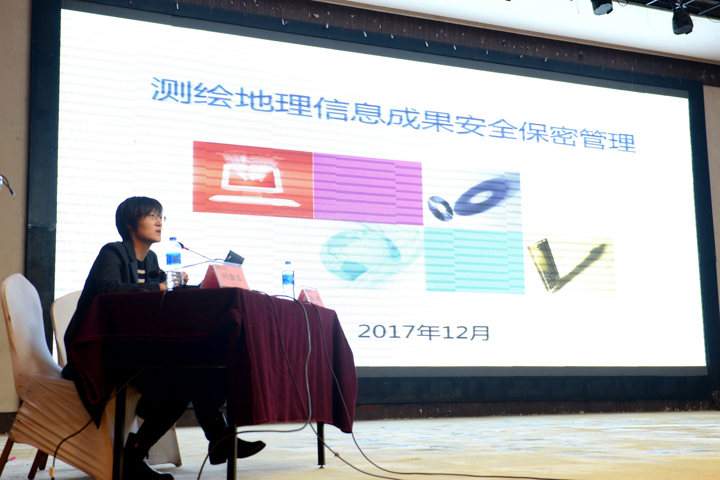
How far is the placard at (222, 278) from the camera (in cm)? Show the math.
Endpoints: (200, 285), (249, 287)
Physical size ≈ 16.7 cm
Size in pixels = √((249 − 200)² + (287 − 285)²) = 49 px
Focal length ≈ 800 px
Depth = focal length × physical size / size in pixels = 800 × 16.7 / 49 = 272.7 cm
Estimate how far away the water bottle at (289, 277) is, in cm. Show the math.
Endpoints: (288, 261), (288, 295)
Physical size ≈ 17.3 cm
Size in pixels = 295 − 261 = 34 px
Depth = focal length × physical size / size in pixels = 800 × 17.3 / 34 = 407.1 cm
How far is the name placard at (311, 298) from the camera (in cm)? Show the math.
Endpoints: (297, 299), (324, 306)
Physical size ≈ 14.2 cm
Size in pixels = √((324 − 297)² + (306 − 299)²) = 28 px
Depth = focal length × physical size / size in pixels = 800 × 14.2 / 28 = 405.7 cm
